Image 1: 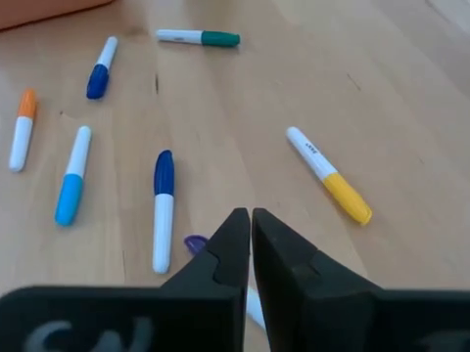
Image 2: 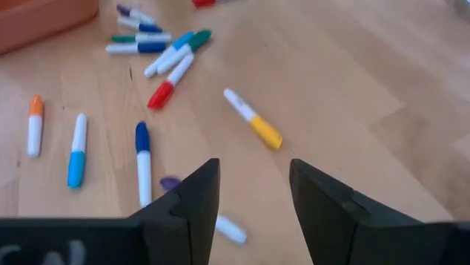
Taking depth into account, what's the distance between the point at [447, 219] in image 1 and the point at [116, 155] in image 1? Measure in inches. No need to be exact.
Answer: 9 inches
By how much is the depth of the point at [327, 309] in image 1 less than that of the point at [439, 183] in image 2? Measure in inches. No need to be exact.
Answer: 6 inches
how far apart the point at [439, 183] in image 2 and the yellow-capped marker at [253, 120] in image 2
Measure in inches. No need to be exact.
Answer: 6 inches
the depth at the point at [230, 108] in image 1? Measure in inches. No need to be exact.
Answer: 11 inches
